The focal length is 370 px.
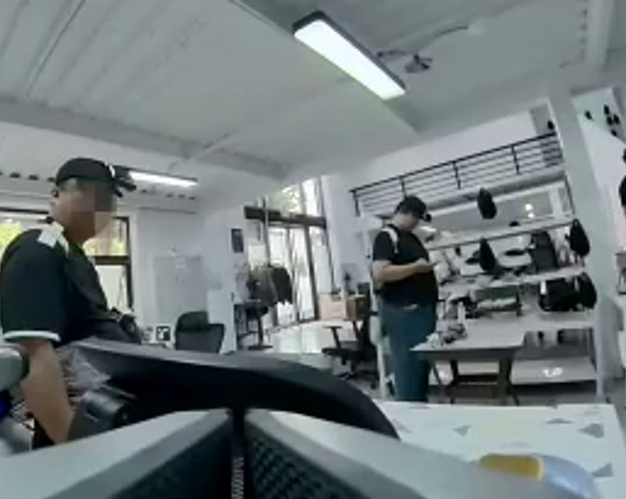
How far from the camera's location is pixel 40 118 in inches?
95.99

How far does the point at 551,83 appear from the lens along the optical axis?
3.20 meters

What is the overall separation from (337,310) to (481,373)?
3.14m

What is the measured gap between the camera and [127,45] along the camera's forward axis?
2.06 metres

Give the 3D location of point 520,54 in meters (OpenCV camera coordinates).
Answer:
(1.908, -1.703, 2.934)

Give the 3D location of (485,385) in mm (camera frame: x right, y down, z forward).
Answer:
(1249, 964, 2502)

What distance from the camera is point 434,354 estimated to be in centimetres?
249.7

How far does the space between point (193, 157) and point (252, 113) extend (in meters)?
0.85

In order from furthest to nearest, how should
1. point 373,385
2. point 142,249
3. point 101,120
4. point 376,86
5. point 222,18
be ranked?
point 142,249 > point 373,385 > point 101,120 > point 376,86 > point 222,18

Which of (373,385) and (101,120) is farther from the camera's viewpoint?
(373,385)

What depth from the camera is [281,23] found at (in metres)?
1.98

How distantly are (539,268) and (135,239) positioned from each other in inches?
189.25

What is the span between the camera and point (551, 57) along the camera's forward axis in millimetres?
2994

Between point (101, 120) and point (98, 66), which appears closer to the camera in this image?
point (98, 66)

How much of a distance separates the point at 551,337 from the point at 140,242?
5.23 m

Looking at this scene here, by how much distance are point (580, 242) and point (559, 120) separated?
127.4cm

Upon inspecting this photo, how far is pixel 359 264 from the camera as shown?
5856mm

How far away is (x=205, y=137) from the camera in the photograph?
378.4cm

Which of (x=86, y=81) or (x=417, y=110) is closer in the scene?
(x=86, y=81)

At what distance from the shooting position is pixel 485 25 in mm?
2090

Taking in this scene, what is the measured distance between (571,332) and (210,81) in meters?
4.41

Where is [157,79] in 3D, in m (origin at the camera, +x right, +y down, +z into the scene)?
(-1.182, -1.340, 2.519)

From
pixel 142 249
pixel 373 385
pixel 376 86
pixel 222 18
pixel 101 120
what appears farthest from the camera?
pixel 142 249
